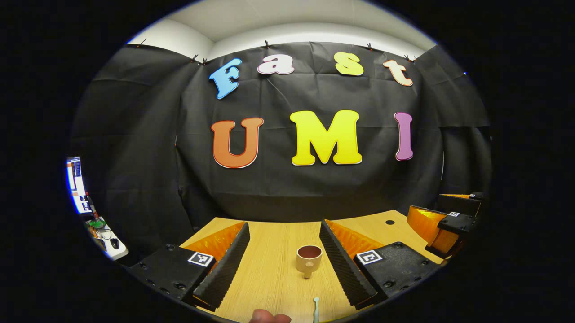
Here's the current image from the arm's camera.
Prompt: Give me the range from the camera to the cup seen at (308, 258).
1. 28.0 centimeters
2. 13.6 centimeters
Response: 1.

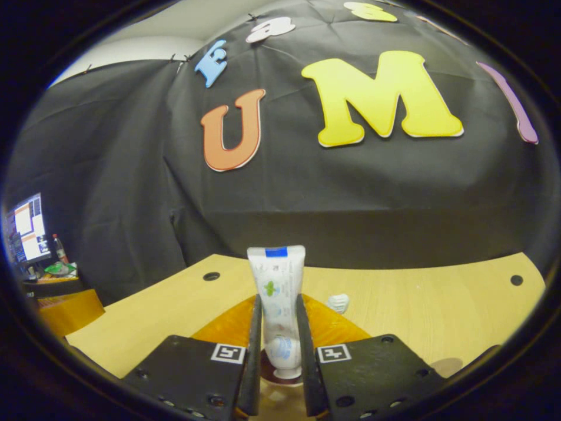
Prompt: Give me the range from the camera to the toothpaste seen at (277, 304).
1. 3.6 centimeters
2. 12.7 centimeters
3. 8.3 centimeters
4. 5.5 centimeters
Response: 2.

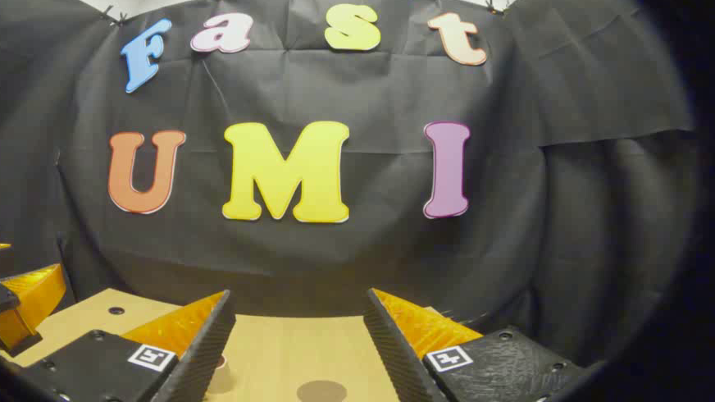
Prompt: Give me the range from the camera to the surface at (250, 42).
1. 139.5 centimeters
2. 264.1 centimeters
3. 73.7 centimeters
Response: 3.

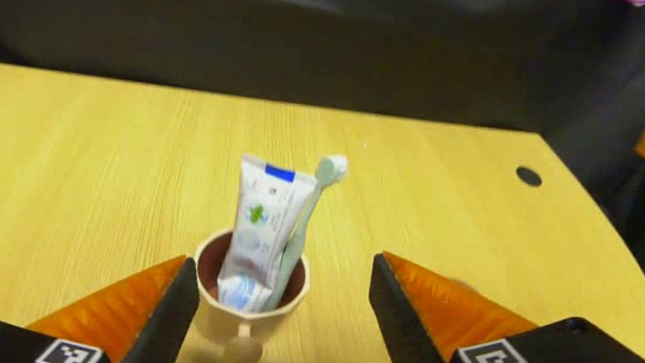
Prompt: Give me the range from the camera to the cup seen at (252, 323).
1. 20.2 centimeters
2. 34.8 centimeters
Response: 1.

